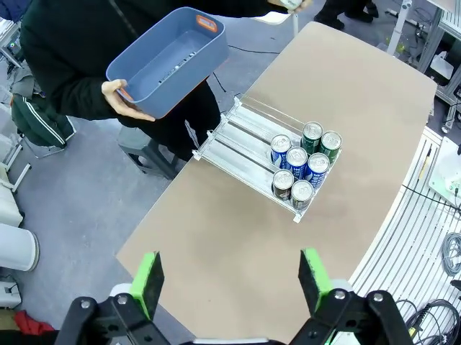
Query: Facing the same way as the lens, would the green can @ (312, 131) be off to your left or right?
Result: right
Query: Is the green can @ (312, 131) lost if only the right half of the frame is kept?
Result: no
